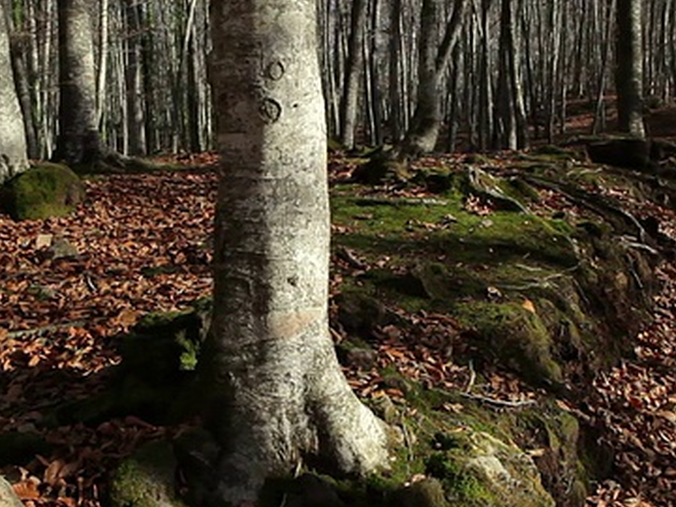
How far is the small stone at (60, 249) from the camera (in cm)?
703.5
